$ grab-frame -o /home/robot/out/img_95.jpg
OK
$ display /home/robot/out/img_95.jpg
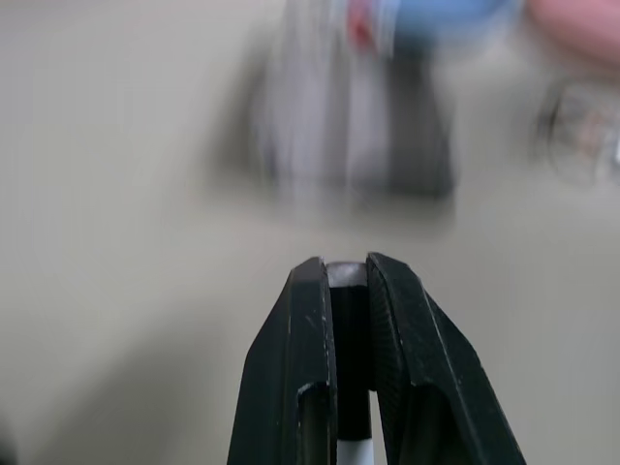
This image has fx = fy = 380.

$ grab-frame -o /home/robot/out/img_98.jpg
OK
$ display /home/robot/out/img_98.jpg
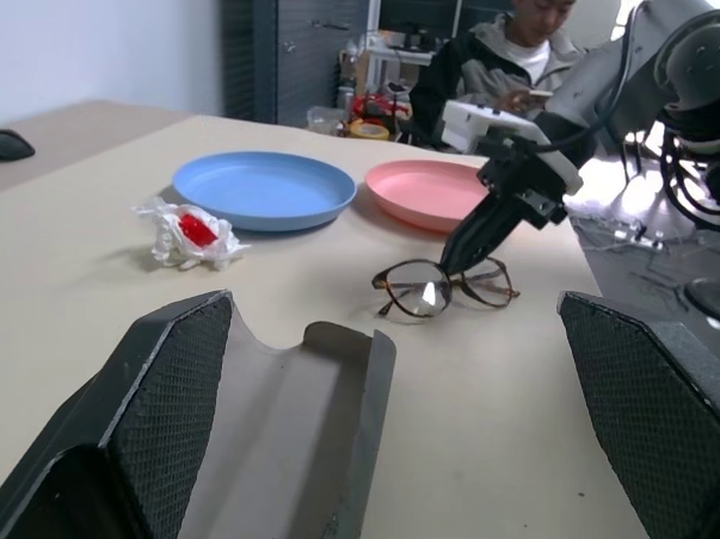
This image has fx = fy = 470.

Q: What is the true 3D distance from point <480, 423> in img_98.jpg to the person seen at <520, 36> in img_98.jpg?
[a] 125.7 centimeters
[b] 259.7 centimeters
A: [a]
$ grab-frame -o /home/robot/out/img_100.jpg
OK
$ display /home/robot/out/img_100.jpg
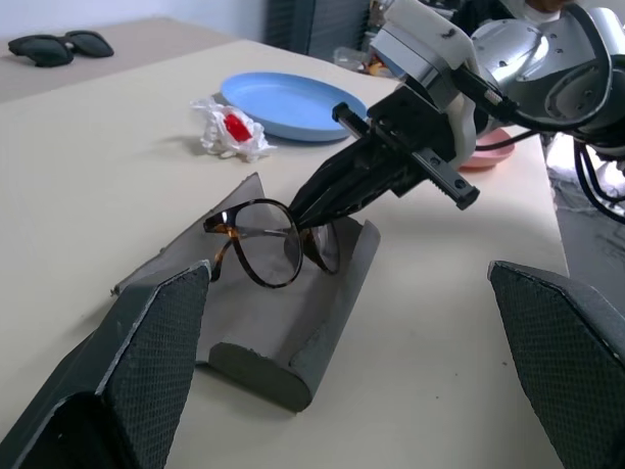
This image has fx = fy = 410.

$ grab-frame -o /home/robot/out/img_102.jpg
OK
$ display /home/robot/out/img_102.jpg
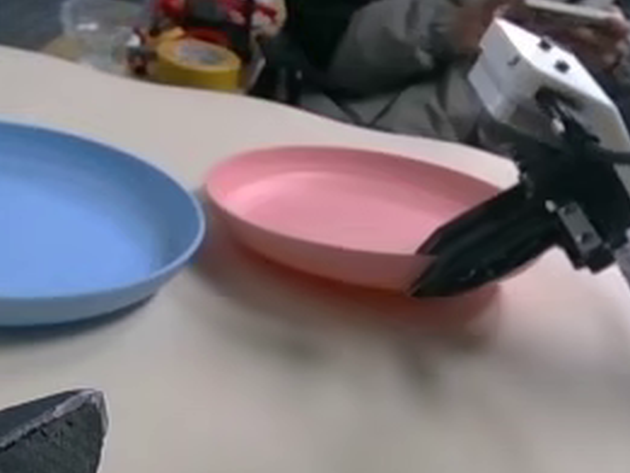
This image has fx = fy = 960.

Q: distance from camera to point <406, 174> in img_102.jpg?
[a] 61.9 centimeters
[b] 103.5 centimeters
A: [a]
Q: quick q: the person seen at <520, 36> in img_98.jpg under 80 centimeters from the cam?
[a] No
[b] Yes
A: [a]
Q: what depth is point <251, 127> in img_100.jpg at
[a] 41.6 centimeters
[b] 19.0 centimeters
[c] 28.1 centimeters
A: [a]
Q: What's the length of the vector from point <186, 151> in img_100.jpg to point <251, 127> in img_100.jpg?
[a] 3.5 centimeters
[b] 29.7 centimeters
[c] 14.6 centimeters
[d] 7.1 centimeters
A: [d]
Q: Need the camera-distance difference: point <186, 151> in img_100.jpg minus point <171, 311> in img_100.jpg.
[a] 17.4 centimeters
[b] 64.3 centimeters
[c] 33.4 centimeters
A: [c]
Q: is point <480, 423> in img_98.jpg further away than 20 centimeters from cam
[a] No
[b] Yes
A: [b]
